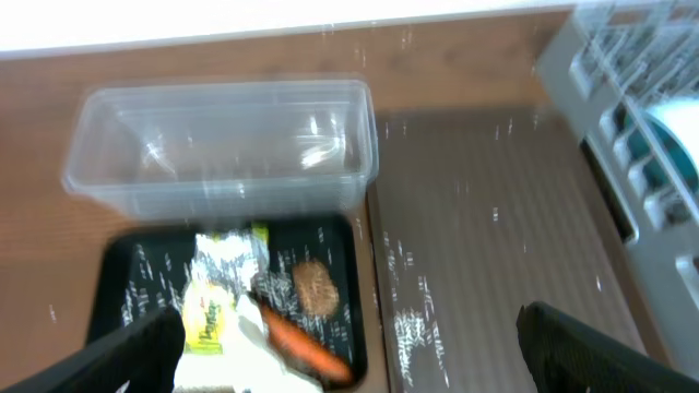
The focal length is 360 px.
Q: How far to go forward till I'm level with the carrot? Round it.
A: 19 cm
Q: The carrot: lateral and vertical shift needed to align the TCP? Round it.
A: Left 6 cm / down 21 cm
